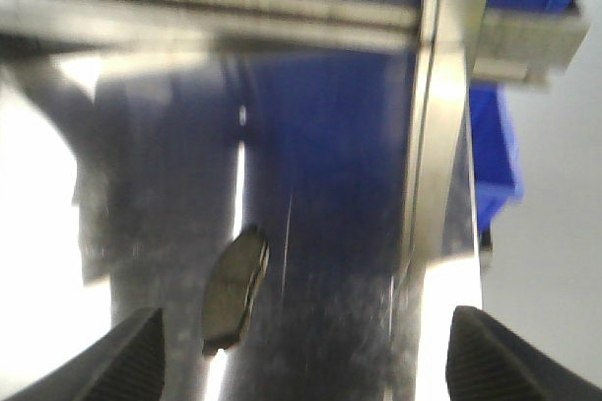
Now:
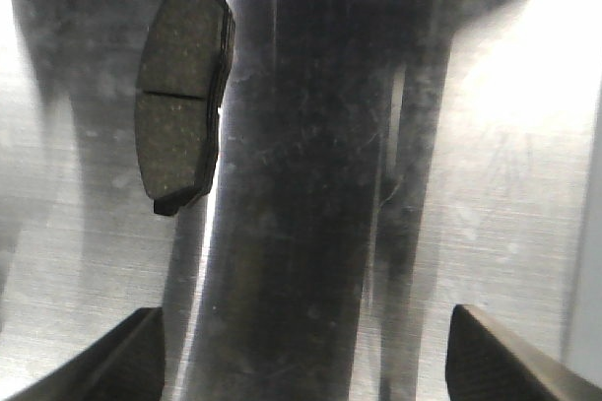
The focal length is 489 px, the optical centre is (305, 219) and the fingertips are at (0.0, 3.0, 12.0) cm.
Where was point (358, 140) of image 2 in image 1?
[340, 314]
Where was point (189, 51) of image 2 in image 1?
[243, 260]
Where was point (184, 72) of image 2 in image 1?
[238, 270]
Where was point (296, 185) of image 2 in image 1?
[299, 338]
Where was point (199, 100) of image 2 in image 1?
[245, 285]
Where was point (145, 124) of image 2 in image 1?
[210, 295]
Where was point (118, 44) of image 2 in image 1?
[201, 260]
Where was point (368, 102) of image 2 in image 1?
[346, 294]
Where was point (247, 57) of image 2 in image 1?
[273, 269]
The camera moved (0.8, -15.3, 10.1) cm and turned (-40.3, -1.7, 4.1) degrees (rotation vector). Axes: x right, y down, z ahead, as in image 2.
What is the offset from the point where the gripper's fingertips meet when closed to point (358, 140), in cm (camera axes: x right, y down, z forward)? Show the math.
Match in image 1: (340, 314)
Lens distortion: small
With the camera's turn undone = (340, 314) rotated by (40.3, 1.7, -4.1) degrees = (354, -59)
Parallax in y = -59 - 140 = -199 px
Pixels from centre = -59 - 219 = -278 px
Depth = (focal length * move down - pixels from centre * move ahead) / parallax = (489 * (-15.3) - (-278) * 10.1) / (-199) = (-7481.7 - (-2807.8)) / (-199) = -4673.9 / (-199) = 23.5 cm
Right of the camera = (x - centre x) * depth / focal length = (358 - 305) * 23.5 / 489 = 2.5 cm
Down from the camera = (y - centre y) * depth / focal length = (140 - 219) * 23.5 / 489 = -3.8 cm
From the fingertips = (right, down, depth) - fingertips = (2.5, -3.8, 23.5) - (0.0, 3.0, 12.0) = (2.5, -6.8, 11.5) cm
Between the fingers? no
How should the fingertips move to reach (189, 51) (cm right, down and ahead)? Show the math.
Match in image 1: (243, 260)
Lens distortion: small
With the camera's turn undone = (243, 260) rotated by (40.3, 1.7, -4.1) degrees = (236, -123)
Parallax in y = -123 - 51 = -174 px
Pixels from centre = -123 - 219 = -342 px
Depth = (focal length * move down - pixels from centre * move ahead) / parallax = (489 * (-15.3) - (-342) * 10.1) / (-174) = (-7481.7 - (-3454.2)) / (-174) = -4027.5 / (-174) = 23.1 cm
Right of the camera = (x - centre x) * depth / focal length = (189 - 305) * 23.1 / 489 = -5.5 cm
Down from the camera = (y - centre y) * depth / focal length = (51 - 219) * 23.1 / 489 = -7.9 cm
From the fingertips = (right, down, depth) - fingertips = (-5.5, -7.9, 23.1) - (0.0, 3.0, 12.0) = (-5.5, -10.9, 11.1) cm
Between the fingers? no
